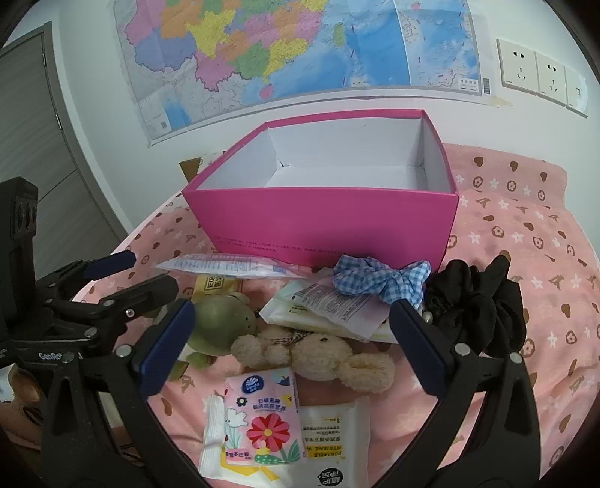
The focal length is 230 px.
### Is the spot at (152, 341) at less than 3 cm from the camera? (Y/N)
N

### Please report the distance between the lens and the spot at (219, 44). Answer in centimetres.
~34.6 cm

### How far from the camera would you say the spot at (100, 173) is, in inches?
~36.1 in

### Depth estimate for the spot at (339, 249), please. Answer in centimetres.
~21.8 cm

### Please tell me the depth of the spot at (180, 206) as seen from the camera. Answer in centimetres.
~45.1 cm

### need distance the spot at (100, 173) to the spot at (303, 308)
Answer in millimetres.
~1364 mm

